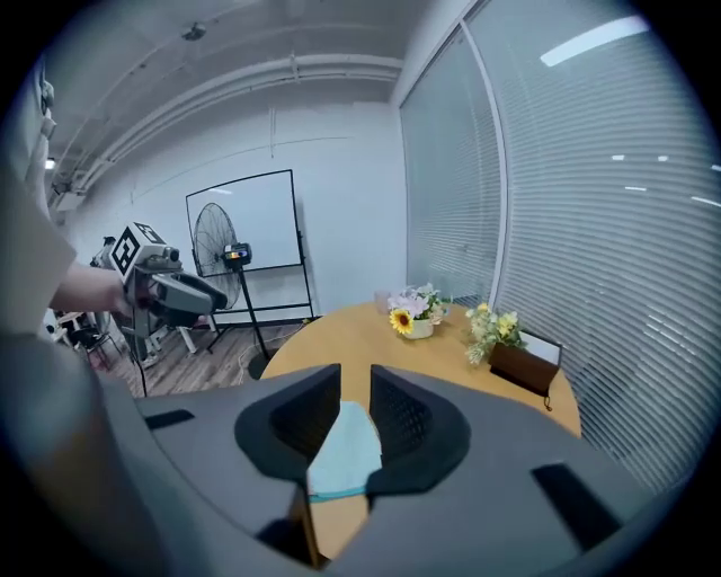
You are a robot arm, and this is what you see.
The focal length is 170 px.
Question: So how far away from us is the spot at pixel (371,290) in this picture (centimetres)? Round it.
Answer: 215 centimetres.

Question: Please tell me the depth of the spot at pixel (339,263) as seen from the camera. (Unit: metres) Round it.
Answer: 2.02 metres.

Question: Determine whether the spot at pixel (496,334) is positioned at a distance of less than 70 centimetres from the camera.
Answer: Yes.

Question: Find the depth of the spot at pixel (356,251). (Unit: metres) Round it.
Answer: 1.99 metres.

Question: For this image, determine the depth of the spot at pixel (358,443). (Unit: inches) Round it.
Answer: 11 inches.

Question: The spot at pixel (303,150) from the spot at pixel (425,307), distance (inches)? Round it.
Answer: 82 inches.

